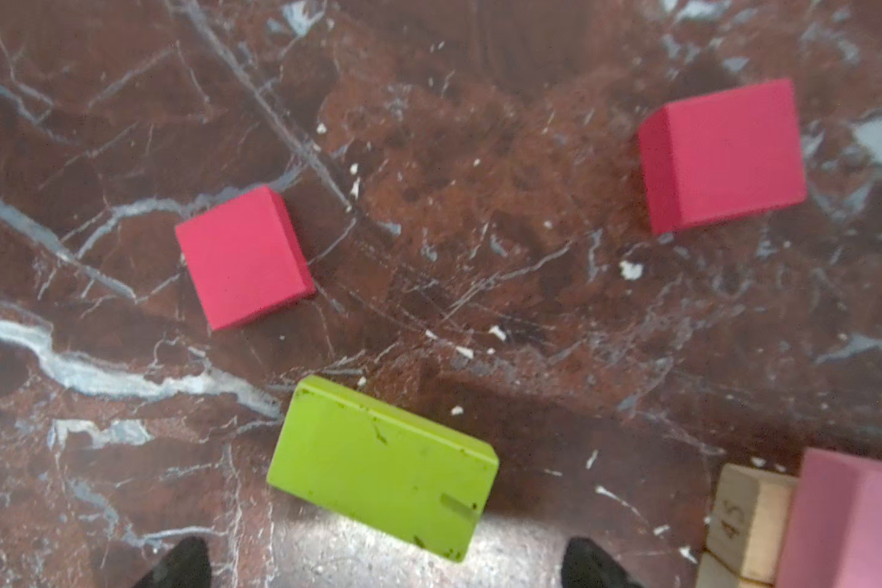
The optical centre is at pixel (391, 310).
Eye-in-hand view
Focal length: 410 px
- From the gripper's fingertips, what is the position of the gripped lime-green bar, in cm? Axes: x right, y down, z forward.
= [-0.3, -1.4, 2.2]
